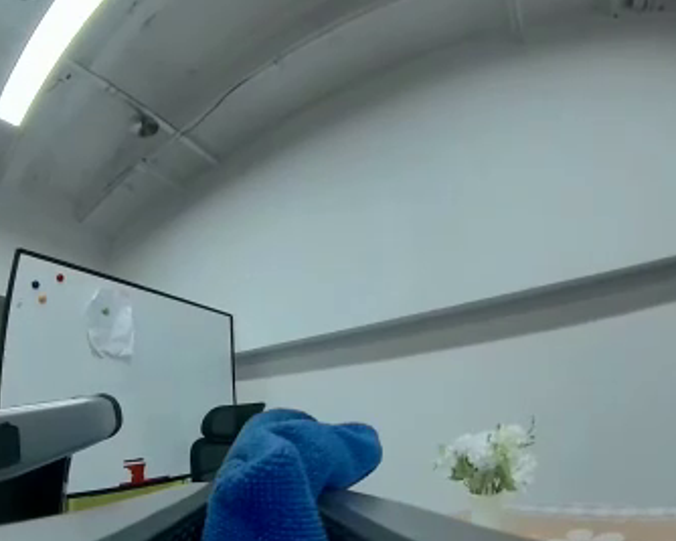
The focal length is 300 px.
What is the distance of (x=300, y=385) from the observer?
5.294 ft

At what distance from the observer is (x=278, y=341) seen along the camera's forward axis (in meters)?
1.606

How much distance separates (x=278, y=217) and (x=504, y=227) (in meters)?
1.237

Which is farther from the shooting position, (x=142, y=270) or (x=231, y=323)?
(x=142, y=270)

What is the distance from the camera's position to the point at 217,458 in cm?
108.4

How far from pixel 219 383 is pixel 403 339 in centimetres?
100.7

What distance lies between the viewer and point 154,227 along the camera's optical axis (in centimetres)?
260.4

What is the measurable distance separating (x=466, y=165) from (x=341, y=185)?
0.664 meters

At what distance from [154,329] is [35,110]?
2.224 metres

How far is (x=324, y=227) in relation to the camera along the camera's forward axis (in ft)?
5.669

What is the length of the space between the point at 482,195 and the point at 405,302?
60.7 cm

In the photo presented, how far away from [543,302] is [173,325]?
1.700m

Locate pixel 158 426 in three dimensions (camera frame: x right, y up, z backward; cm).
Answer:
(-76.3, -65.8, -104.4)

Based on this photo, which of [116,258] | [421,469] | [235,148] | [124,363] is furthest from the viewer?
[116,258]

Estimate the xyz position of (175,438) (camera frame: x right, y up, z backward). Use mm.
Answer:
(-719, -744, -1095)

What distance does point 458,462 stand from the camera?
41.5 cm

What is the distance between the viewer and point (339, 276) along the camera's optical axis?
1582mm

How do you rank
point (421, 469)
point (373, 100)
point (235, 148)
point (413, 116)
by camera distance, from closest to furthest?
point (421, 469), point (413, 116), point (373, 100), point (235, 148)

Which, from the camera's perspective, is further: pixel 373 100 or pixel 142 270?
pixel 142 270

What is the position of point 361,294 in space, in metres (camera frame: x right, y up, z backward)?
(0.113, -0.114, -1.494)

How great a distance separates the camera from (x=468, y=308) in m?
1.362

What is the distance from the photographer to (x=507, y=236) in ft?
4.296

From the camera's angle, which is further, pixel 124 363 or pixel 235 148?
pixel 235 148
